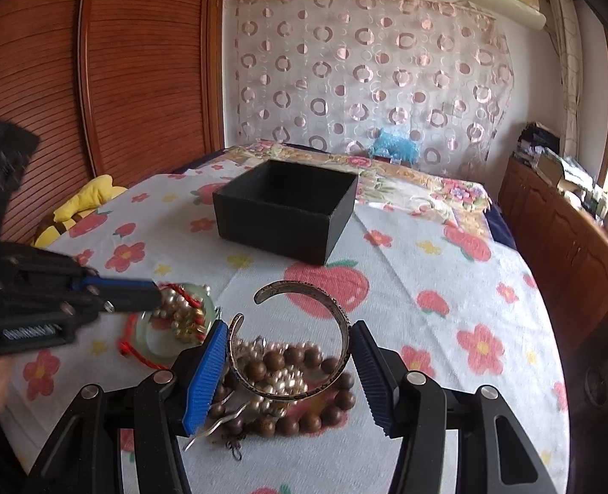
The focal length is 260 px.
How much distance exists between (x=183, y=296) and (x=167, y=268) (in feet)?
0.267

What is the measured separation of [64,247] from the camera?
266mm

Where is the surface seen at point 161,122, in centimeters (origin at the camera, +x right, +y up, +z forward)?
(-62.6, 57.1, 95.1)

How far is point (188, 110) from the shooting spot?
1.097m

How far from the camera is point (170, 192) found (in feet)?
1.300

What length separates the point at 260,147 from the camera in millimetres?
1415

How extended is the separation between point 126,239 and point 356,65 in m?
2.037

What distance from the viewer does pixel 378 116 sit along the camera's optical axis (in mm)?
1839

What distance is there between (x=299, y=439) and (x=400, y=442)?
0.215 ft

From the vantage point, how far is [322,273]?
253 mm

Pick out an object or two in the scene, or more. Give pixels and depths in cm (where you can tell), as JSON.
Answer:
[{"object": "pale green jade bangle", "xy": [150, 340]}, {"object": "open black box", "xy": [286, 212], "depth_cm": 23.8}, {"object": "open silver cuff bracelet", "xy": [333, 310]}, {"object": "yellow plush", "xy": [77, 208], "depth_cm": 48.8}, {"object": "bed", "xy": [439, 297], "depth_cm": 23.3}]

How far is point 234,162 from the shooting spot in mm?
1193

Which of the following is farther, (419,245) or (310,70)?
(310,70)

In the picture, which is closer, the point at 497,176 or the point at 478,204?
the point at 478,204

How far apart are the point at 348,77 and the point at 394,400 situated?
2163mm

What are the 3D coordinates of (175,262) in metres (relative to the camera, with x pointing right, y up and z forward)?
(-0.137, -0.015, 0.256)

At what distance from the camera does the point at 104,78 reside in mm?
583

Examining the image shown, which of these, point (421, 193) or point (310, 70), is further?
point (310, 70)
